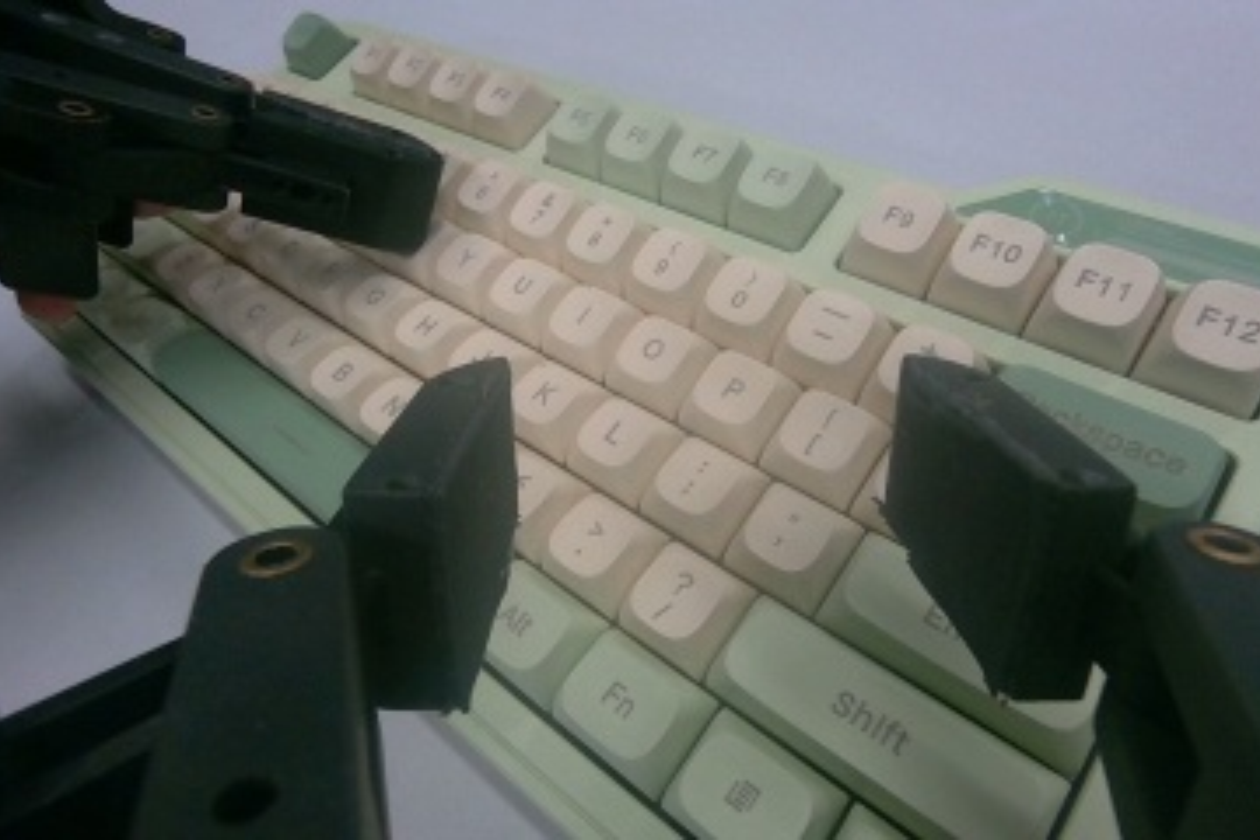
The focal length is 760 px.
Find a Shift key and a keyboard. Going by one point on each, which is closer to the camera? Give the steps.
Shift key: at (915, 761), depth ≈ 10.5 cm
Keyboard: at (705, 274), depth ≈ 15.6 cm
Compare the depths: 10.5 < 15.6
Closer: Shift key
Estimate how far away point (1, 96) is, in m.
0.136
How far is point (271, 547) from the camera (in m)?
0.071
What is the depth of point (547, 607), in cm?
13.0
